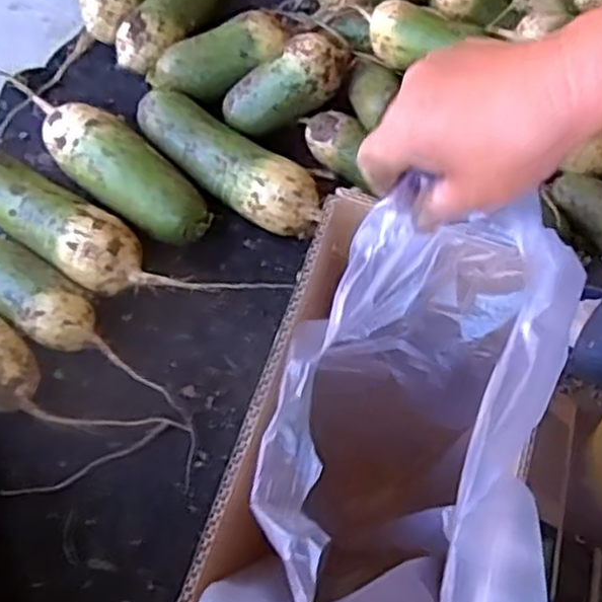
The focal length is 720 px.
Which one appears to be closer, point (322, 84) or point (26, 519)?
point (26, 519)

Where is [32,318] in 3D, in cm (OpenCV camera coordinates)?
(-25.9, 1.9, 75.1)

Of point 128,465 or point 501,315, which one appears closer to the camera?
point 501,315

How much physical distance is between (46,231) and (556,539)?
23.59 inches

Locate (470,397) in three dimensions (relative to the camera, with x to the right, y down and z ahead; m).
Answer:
(0.110, 0.063, 0.455)

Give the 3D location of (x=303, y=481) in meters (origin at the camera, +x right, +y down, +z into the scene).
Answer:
(0.002, 0.093, 0.370)

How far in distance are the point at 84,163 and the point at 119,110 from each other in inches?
5.50

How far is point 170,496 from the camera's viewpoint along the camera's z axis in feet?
2.423

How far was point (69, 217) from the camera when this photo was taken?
0.779 meters

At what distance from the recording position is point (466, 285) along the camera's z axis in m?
0.431

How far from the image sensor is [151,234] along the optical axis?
2.690ft

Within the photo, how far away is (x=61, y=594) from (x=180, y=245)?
0.371 m

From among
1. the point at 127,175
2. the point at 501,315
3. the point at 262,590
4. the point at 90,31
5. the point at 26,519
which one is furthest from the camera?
the point at 90,31

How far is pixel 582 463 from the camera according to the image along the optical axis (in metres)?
0.693

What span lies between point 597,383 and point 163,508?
456 millimetres

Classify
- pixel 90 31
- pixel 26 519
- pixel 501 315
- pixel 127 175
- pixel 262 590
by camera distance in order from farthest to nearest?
pixel 90 31
pixel 127 175
pixel 26 519
pixel 501 315
pixel 262 590

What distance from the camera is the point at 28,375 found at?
73.8 cm

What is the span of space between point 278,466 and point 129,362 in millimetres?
441

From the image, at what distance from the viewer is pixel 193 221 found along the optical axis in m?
0.807

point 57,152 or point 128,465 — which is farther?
point 57,152

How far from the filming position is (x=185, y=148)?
2.712ft

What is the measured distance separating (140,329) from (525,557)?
22.26 inches

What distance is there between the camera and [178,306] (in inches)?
31.91
